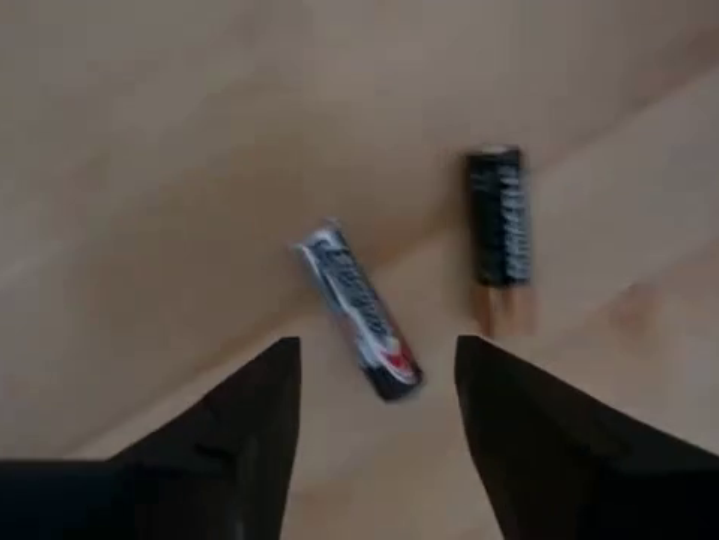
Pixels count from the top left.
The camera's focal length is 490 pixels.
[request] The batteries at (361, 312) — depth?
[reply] 12.3 cm.
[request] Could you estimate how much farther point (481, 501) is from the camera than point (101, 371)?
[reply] 4.1 cm.
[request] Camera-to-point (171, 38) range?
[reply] 10.5 cm.
